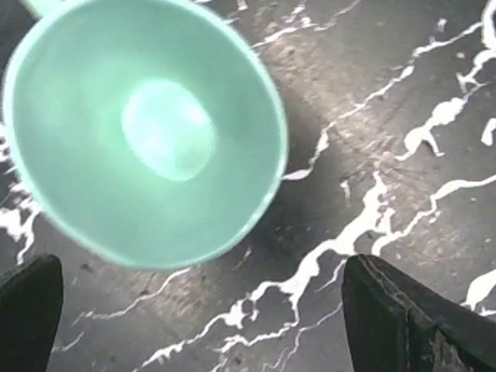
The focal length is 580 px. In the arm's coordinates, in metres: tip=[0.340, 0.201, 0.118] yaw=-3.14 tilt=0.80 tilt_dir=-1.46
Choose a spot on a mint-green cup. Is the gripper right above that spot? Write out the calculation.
Mint-green cup: pixel (142, 112)
Spot straight below the gripper: (219, 239)
Offset right in the picture ≈ -0.037 m
Offset up in the picture ≈ 0.043 m
Picture right, in the arm's axes = (cos(yaw), sin(yaw)) = (cos(-3.14), sin(-3.14)) = (-1.000, -0.002)
Picture up, in the arm's axes = (-sin(yaw), cos(yaw)) = (0.002, -1.000)
Move = offset right × picture right + offset up × picture up = -0.037 × (-1.000, -0.002) + 0.043 × (0.002, -1.000) = (0.037, -0.043) m
New position = tip + move = (0.340, 0.201) + (0.037, -0.043) = (0.377, 0.158) m
Distance to move = √(0.037² + (-0.043)²) = 0.057 m
Lined up (within 0.02 m)? 0.057 ≥ 0.02, so no
